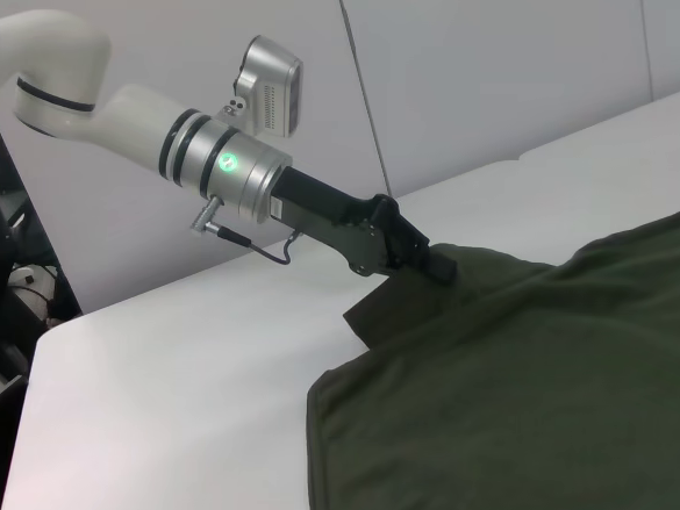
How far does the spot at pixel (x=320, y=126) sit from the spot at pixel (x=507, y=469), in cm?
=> About 54.0 cm.
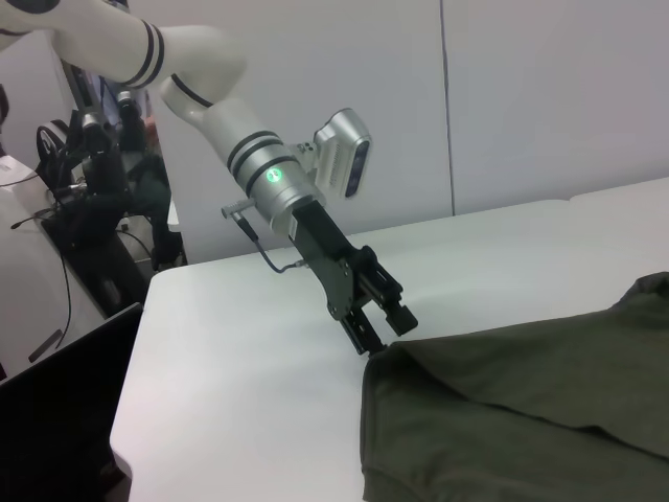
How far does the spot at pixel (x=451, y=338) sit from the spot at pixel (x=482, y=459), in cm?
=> About 15.5 cm.
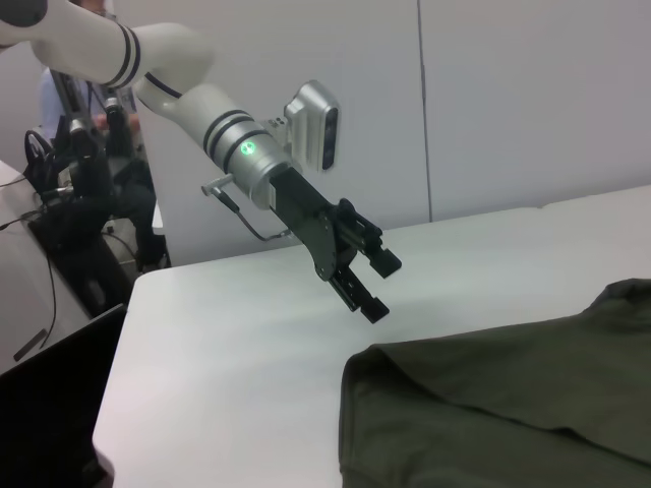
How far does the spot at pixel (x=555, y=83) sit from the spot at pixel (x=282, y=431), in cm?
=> About 67.9 cm.
